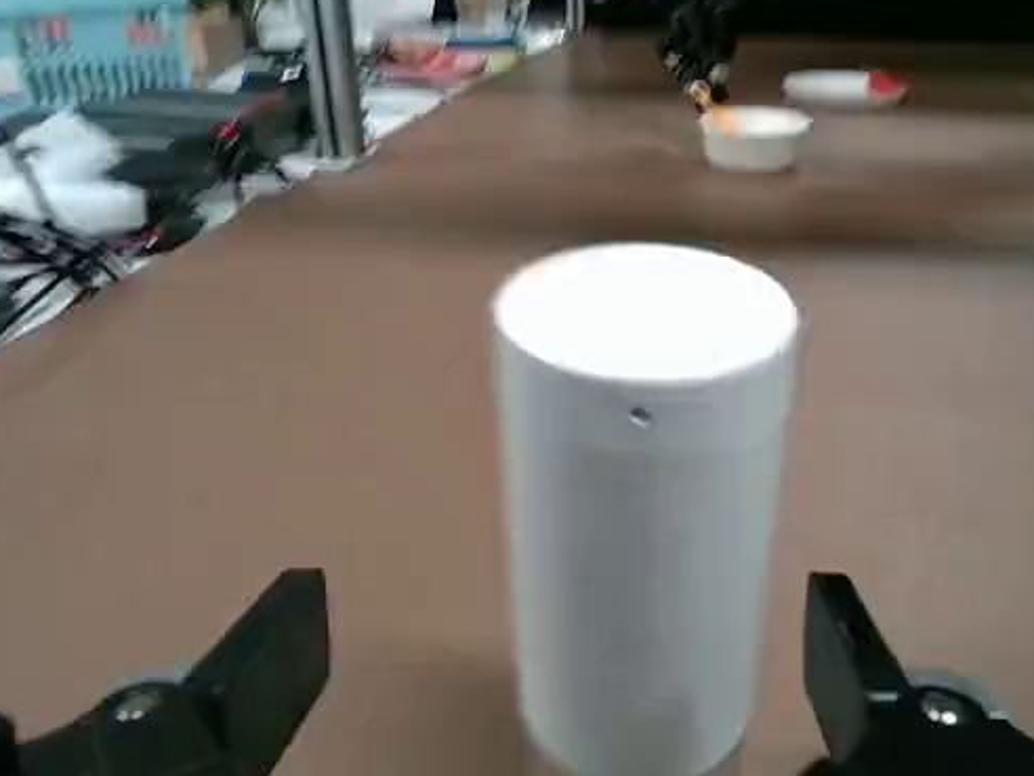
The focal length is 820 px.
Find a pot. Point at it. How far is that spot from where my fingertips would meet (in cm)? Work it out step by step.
Where the fingertips would meet: pixel (572, 583), depth ≈ 15.6 cm
Pot: pixel (644, 499), depth ≈ 16.3 cm
Forward = object depth - fingertip depth = 16.3 - 15.6 = 0.7 cm
Right of the fingertips ≈ 1.4 cm
Down from the fingertips ≈ -1.5 cm
Distance = √(forward² + right² + down²) = √(0.7² + 1.4² + (-1.5)²) = 2.2 cm
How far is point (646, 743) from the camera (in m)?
0.195
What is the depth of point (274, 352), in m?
0.517
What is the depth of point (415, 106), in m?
1.193
